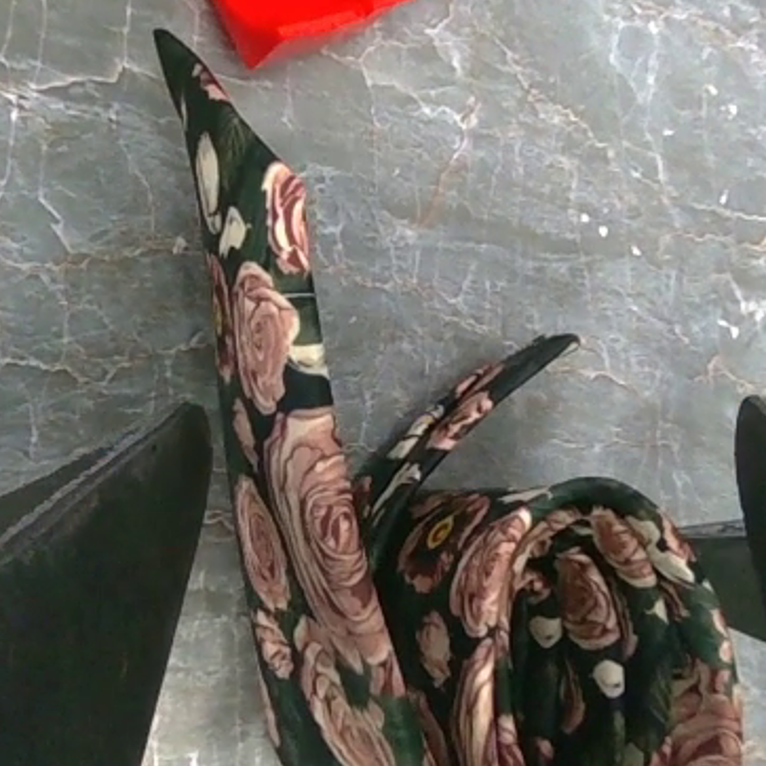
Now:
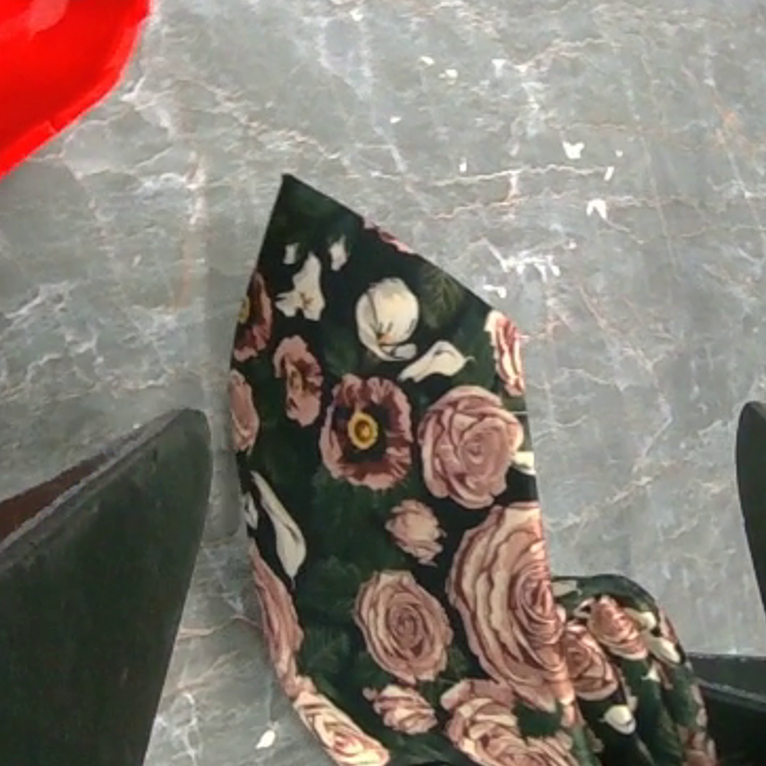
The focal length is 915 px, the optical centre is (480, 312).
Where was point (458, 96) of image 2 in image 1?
[735, 131]
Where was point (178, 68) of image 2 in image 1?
[479, 21]
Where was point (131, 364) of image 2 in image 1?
[366, 261]
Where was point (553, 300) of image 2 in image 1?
out of view
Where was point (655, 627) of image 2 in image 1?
moved
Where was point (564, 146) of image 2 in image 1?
out of view
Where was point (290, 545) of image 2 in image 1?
moved
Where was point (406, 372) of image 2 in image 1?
moved
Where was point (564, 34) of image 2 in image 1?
out of view
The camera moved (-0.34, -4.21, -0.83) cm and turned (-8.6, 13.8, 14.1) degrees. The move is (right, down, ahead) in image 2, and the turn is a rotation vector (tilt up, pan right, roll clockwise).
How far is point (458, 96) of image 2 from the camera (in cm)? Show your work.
Match in image 1: (735, 131)
Lens distortion: small
Corrected for the turn = (735, 131) rotated by (8.6, -13.8, -14.1) degrees = (447, -40)
Parallax in y = -40 - 96 = -136 px
Pixels from centre = -40 - 312 = -352 px
Depth = (focal length * move down - pixels from centre * move ahead) / parallax = (915 * (-4.21) - (-352) * (-0.83)) / (-136) = (-3852.15 - 292.16) / (-136) = -4144.31 / (-136) = 30.5 cm
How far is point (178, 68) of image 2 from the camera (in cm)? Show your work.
Match in image 1: (479, 21)
Lens distortion: small
Corrected for the turn = (479, 21) rotated by (8.6, -13.8, -14.1) degrees = (151, -115)
Parallax in y = -115 - 68 = -183 px
Pixels from centre = -115 - 312 = -427 px
Depth = (focal length * move down - pixels from centre * move ahead) / parallax = (915 * (-4.21) - (-427) * (-0.83)) / (-183) = (-3852.15 - 354.41) / (-183) = -4206.56 / (-183) = 23.0 cm
